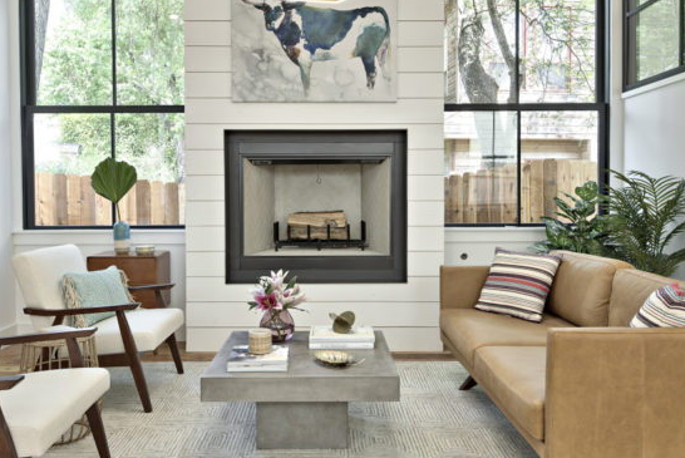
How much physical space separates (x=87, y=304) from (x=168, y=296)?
1.37 m

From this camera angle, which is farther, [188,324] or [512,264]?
[188,324]

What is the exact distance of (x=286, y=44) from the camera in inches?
162

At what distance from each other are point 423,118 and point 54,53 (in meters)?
2.92

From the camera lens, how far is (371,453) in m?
2.55

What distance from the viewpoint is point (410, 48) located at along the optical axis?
417 cm

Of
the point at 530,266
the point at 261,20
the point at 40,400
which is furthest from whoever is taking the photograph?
the point at 261,20

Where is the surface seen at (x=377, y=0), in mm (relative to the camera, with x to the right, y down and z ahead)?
(238, -1595, 4125)

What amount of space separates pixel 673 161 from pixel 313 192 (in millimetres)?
2546

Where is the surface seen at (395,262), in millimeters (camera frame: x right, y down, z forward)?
(378, 241, 4306)

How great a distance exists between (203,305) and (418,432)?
6.46 ft

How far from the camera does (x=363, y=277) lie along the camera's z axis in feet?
14.1

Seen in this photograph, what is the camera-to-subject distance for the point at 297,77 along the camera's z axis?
4123 mm

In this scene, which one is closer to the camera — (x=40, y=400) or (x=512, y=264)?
(x=40, y=400)

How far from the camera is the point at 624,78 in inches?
182

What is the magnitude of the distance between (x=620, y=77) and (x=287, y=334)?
11.1 ft

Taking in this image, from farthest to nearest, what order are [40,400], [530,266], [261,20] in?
[261,20]
[530,266]
[40,400]

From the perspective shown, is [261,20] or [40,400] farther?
[261,20]

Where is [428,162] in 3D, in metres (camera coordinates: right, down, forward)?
(0.60, -0.47, 4.24)

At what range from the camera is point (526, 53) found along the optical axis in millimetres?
4697

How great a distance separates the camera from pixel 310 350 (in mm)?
2784

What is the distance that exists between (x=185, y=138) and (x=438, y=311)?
2.24 metres

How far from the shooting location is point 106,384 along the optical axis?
2.33 metres
